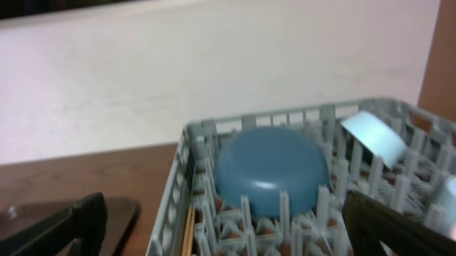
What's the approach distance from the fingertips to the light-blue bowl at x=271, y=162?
0.235 meters along the approach axis.
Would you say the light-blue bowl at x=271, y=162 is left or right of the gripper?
From what I can see, right.
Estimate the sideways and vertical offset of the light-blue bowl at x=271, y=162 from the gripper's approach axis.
It's 0.070 meters right and 0.129 meters down in the gripper's frame.
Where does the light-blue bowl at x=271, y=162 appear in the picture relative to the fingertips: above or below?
The light-blue bowl at x=271, y=162 appears above the fingertips in the picture.
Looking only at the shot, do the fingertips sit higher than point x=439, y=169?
No.
